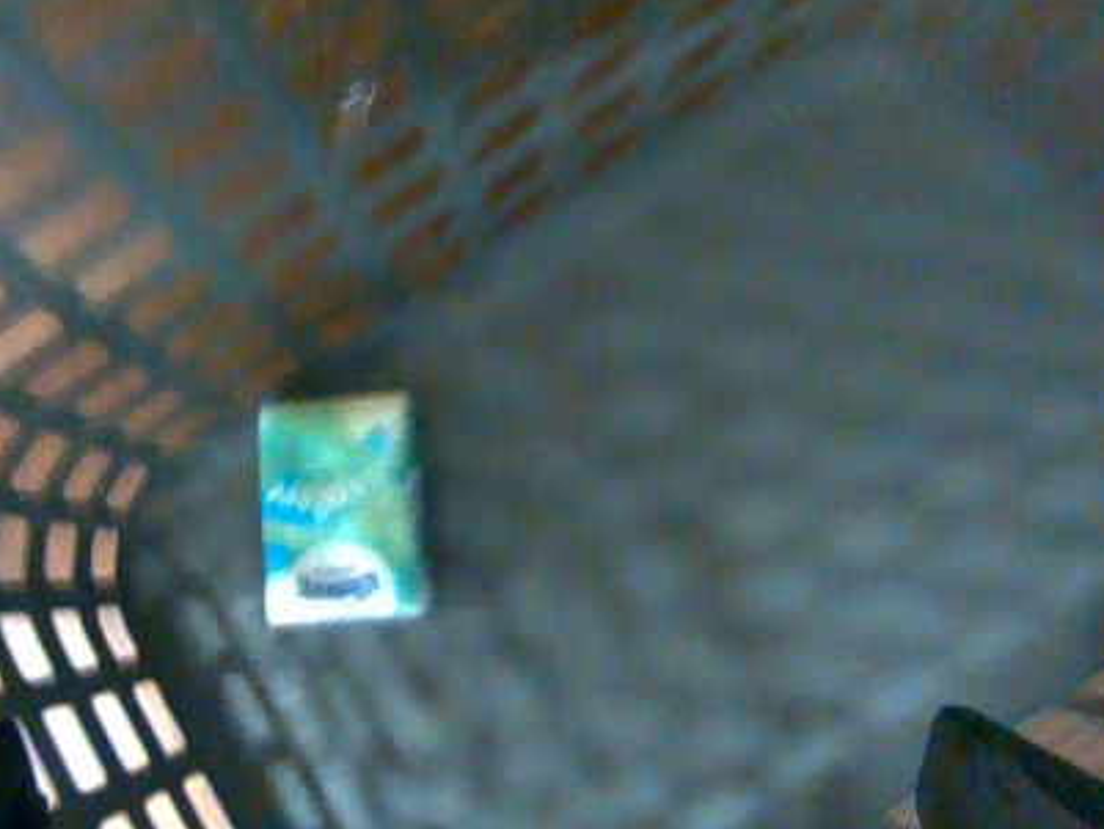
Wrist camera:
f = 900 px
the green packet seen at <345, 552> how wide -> about 53 mm
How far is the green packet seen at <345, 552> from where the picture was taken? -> about 298 mm
